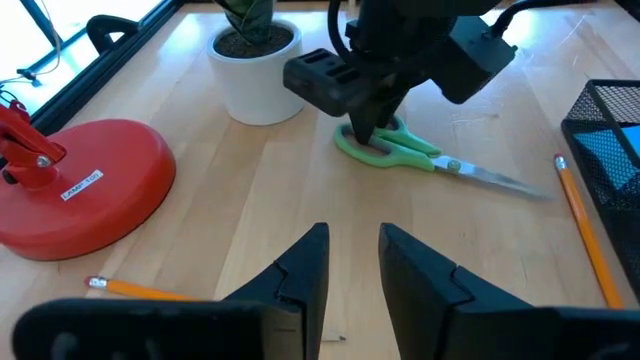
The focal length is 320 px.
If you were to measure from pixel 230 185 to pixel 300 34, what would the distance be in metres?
0.163

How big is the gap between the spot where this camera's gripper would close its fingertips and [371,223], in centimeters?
15.7

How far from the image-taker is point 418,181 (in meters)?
0.288

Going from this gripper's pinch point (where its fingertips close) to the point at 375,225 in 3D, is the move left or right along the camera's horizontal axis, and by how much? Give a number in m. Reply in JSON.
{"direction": "right", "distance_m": 0.032}

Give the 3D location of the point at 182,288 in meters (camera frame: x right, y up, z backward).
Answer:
(-0.101, -0.076, -0.233)

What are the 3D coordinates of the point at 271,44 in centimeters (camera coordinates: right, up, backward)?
(-5.1, 13.8, -32.1)

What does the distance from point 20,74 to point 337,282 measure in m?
2.761

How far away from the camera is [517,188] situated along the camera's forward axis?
0.900 feet

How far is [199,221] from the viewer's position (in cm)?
27.1

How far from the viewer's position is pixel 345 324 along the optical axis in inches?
8.34

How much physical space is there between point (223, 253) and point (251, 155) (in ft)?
0.353

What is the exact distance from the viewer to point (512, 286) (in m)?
0.224

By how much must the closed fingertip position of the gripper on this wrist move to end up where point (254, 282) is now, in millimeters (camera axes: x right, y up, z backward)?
(-24, -1, 44)

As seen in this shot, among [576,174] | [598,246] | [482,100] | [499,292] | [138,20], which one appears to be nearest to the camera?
[499,292]

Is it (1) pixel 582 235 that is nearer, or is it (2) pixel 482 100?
(1) pixel 582 235

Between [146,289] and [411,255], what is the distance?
218 millimetres

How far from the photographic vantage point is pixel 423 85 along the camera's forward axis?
379 millimetres

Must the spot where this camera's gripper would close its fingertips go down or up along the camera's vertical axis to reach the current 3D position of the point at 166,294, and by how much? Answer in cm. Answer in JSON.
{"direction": "down", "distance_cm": 6.0}

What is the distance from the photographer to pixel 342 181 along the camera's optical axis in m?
0.293

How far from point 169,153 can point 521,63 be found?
42.1cm

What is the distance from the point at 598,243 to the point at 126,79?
53.4cm

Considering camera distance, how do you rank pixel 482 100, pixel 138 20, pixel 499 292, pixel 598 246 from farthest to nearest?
pixel 138 20, pixel 482 100, pixel 598 246, pixel 499 292

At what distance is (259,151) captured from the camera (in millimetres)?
324

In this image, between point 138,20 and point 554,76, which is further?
point 138,20

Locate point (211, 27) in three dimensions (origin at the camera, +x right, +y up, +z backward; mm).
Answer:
(-179, 250, -516)

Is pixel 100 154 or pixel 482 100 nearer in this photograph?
pixel 100 154

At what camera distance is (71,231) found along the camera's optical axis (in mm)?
243
